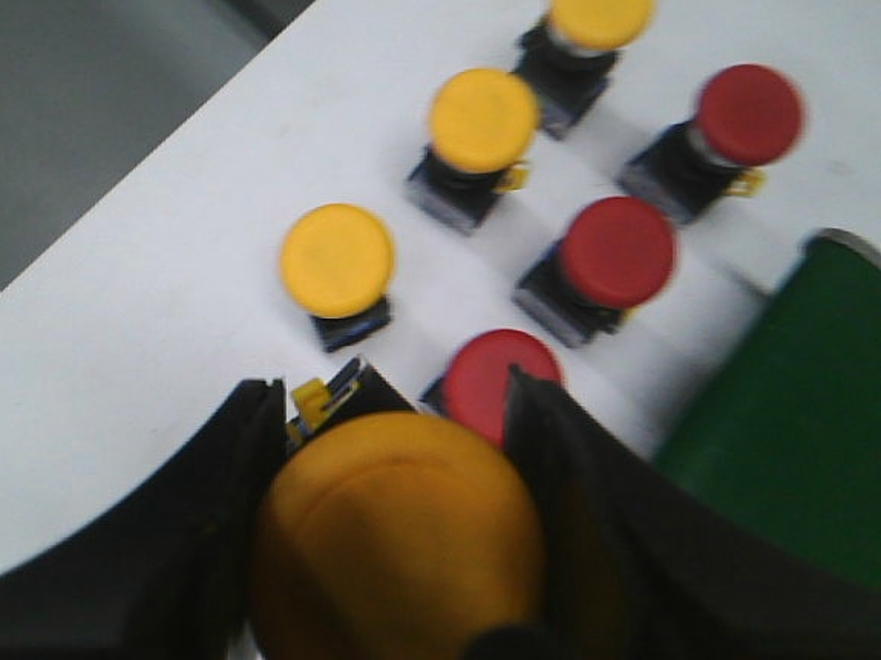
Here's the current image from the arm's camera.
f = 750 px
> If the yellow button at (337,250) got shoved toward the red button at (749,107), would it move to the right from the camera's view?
yes
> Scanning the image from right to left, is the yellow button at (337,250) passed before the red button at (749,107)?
no
